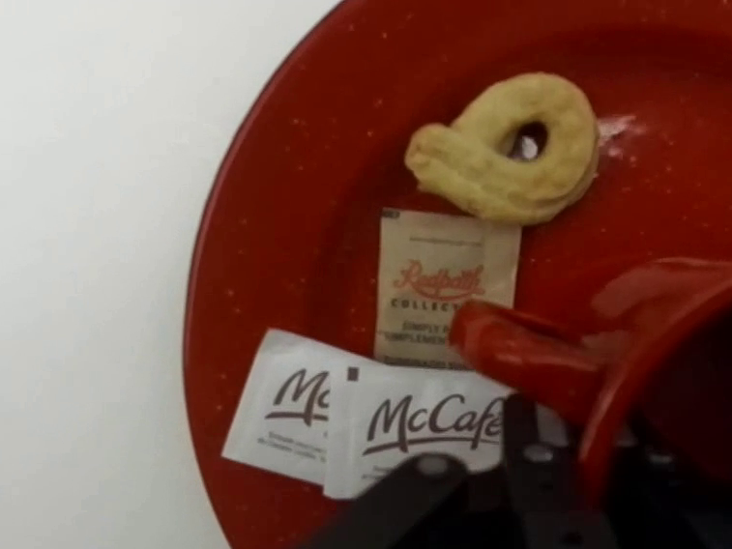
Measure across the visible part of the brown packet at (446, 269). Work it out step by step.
Actual size ≈ 4.8 cm
Edge pixels: (438, 367), (452, 214)
Apparent size = √((452 − 438)² + (367 − 214)²) = 154 px
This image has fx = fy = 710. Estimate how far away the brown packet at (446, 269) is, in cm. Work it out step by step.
Distance = focal length × actual size / apparent size = 710 × 4.8 / 154 = 22.1 cm
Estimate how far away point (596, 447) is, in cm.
12.9
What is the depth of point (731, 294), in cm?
12.3
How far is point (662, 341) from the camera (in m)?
0.125
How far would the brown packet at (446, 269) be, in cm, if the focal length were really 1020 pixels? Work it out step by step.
Distance = focal length × actual size / apparent size = 1020 × 4.8 / 154 = 31.8 cm
